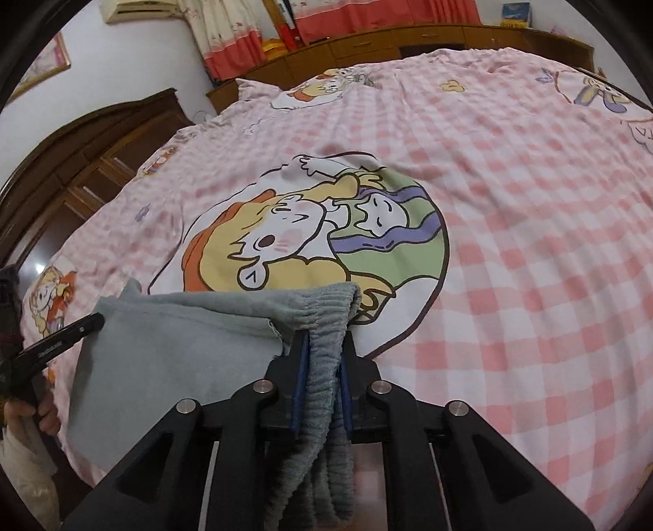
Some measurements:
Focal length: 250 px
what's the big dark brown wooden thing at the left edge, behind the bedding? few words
the bed's headboard
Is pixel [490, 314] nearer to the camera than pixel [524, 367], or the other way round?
pixel [524, 367]
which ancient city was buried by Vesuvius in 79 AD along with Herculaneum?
Pompeii
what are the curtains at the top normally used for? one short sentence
They cover a window to block light and give privacy.
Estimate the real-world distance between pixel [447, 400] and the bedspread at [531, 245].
12.0 cm
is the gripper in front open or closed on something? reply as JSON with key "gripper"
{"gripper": "closed"}
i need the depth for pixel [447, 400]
9.8 cm
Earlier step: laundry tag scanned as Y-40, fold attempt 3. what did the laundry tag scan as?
Y-40
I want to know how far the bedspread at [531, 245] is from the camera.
13.1 cm
